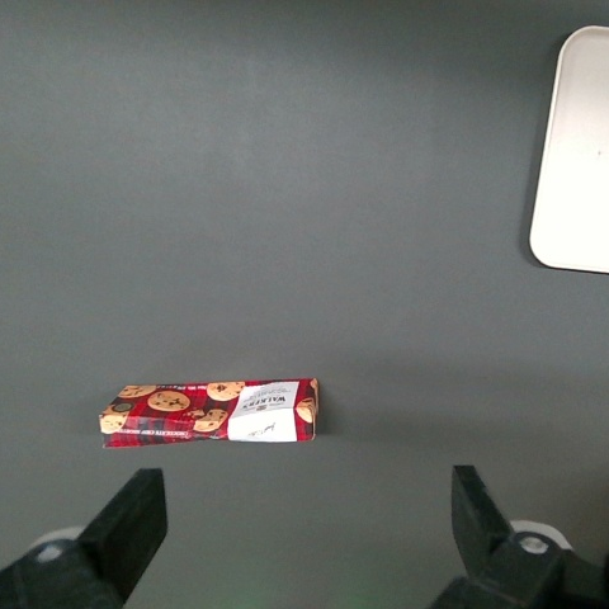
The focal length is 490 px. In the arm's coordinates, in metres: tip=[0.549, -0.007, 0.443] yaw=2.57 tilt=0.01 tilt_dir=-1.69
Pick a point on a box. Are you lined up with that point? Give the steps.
Box: at (212, 411)
Going straight down, the gripper lands at: (331, 299)
Offset right in the picture ≈ -0.132 m
Offset up in the picture ≈ -0.116 m
Picture right, in the arm's axes = (cos(yaw), sin(yaw)) = (cos(2.57), sin(2.57)) = (-0.841, 0.541)
Picture up, in the arm's axes = (-sin(yaw), cos(yaw)) = (-0.541, -0.841)
Move = offset right · picture right + offset up · picture up = -0.132 · (-0.841, 0.541) + (-0.116) · (-0.541, -0.841) = (0.174, 0.026) m
Target = tip + move = (0.549, -0.007) + (0.174, 0.026) = (0.723, 0.019) m
Distance to move = √(0.174² + 0.026²) = 0.176 m
Lined up (within 0.02 m)? 0.176 ≥ 0.02, so no
